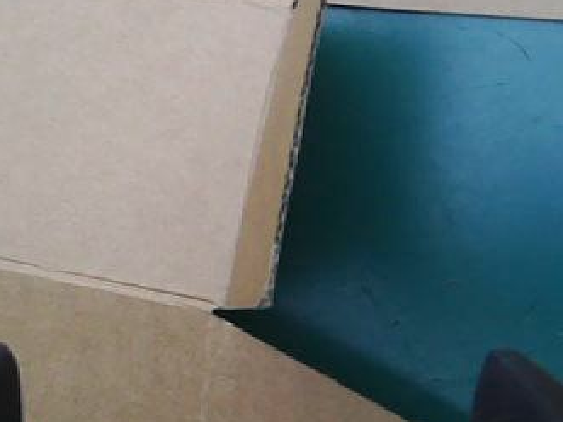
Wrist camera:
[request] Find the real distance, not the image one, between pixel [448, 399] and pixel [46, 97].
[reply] 16.7 centimeters
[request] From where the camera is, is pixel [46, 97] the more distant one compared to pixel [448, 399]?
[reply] yes
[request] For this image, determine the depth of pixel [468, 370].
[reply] 24.8 centimeters
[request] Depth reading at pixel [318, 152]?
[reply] 26.2 centimeters
